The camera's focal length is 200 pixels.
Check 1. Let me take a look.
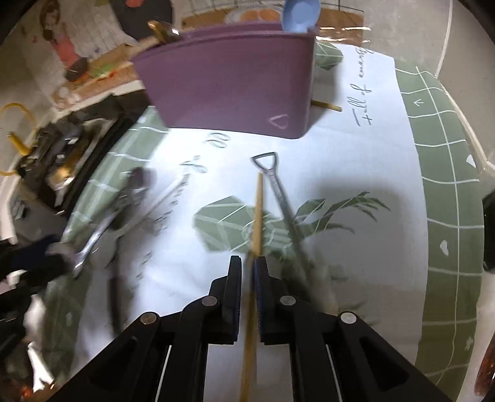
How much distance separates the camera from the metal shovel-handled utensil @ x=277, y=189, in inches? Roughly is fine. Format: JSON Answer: {"value_in": 6}
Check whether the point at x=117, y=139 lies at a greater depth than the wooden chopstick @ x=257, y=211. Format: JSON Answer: {"value": true}
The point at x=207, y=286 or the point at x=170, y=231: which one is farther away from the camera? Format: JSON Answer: {"value": "point at x=170, y=231"}
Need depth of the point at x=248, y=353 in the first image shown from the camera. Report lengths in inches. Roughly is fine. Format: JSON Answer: {"value_in": 4}
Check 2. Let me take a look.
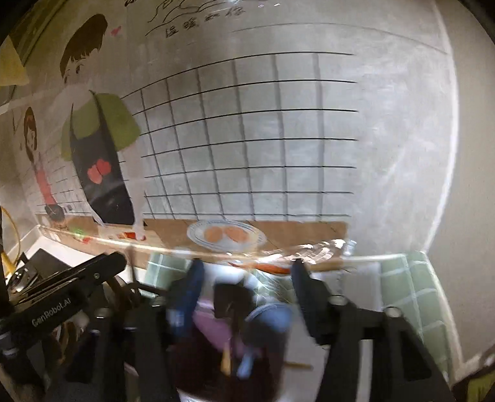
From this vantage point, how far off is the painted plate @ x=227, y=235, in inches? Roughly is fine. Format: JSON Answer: {"value_in": 11}
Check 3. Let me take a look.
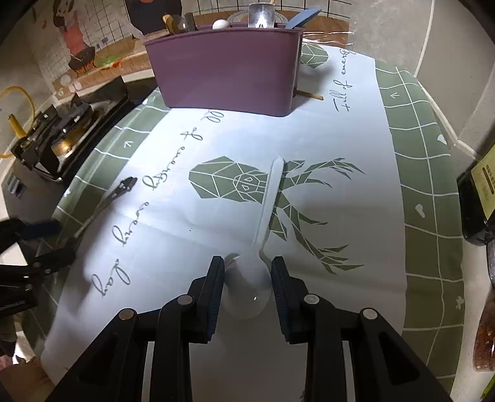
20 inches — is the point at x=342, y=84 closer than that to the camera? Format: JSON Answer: {"value": true}
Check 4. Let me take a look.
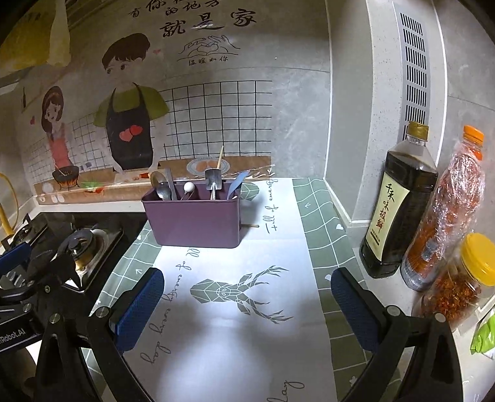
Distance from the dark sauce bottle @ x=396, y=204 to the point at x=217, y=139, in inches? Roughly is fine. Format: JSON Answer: {"value_in": 16}
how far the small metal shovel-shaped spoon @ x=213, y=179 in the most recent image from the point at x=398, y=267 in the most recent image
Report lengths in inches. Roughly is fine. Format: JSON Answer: {"value_in": 16}
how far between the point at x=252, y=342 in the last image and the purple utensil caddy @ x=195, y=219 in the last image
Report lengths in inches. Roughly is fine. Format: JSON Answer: {"value_in": 9}
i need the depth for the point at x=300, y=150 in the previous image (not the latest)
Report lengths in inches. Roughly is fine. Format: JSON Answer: {"value_in": 7}
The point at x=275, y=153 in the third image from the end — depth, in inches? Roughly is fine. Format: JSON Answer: {"value_in": 8}
